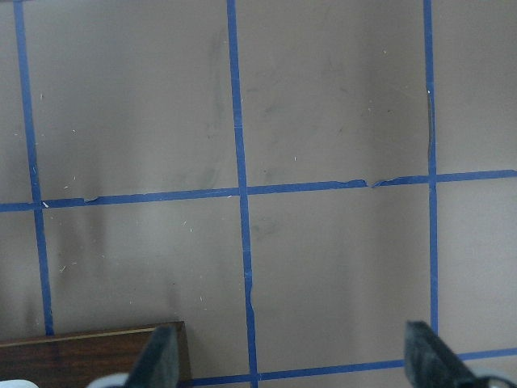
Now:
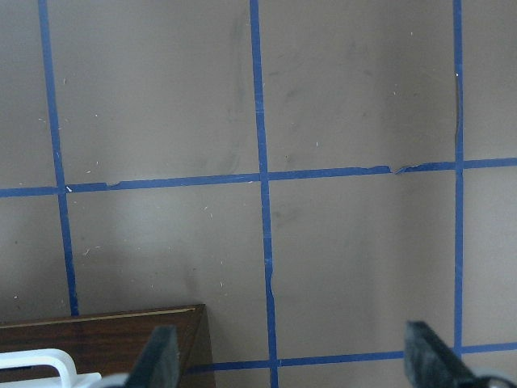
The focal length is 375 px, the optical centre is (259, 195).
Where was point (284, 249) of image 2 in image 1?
[264, 262]
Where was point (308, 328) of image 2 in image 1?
[288, 341]
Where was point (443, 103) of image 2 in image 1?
[416, 118]
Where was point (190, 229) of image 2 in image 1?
[169, 244]
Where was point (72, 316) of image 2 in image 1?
[46, 336]
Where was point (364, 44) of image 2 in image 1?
[340, 61]
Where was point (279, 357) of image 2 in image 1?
[259, 371]
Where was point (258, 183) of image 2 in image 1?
[237, 197]
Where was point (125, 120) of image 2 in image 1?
[103, 136]
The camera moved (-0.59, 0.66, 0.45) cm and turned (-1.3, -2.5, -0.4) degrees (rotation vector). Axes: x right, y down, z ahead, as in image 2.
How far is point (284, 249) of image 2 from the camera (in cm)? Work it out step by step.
In image 1: (264, 262)
Lens distortion: small
With the camera's turn undone = (264, 262) rotated by (1.3, 2.5, 0.4) degrees = (280, 253)
Shift in x = 280 − 284 = -4 px, too small to triangulate
Depth ≈ 46.4 cm
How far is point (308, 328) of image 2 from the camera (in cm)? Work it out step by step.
In image 1: (288, 341)
Lens distortion: small
With the camera's turn undone = (288, 341) rotated by (1.3, 2.5, 0.4) degrees = (303, 332)
Shift in x = 303 − 308 = -5 px, too small to triangulate
Depth ≈ 47.7 cm
